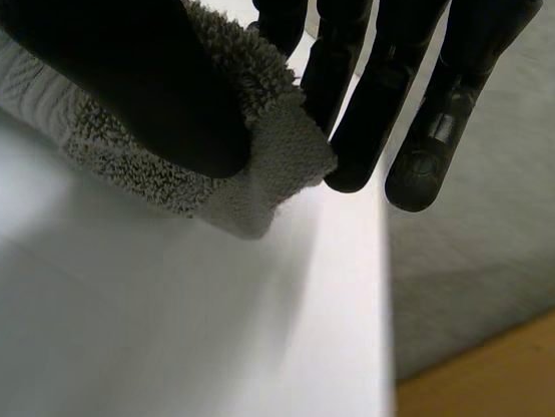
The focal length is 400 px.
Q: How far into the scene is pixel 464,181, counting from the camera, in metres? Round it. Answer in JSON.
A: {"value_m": 0.67}
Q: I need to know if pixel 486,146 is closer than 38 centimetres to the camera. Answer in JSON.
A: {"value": false}
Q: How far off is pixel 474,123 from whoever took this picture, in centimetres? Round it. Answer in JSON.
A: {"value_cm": 61}
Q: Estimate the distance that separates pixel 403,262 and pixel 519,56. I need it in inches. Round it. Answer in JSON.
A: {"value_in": 17}
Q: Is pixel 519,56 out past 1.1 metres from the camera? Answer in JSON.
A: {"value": false}
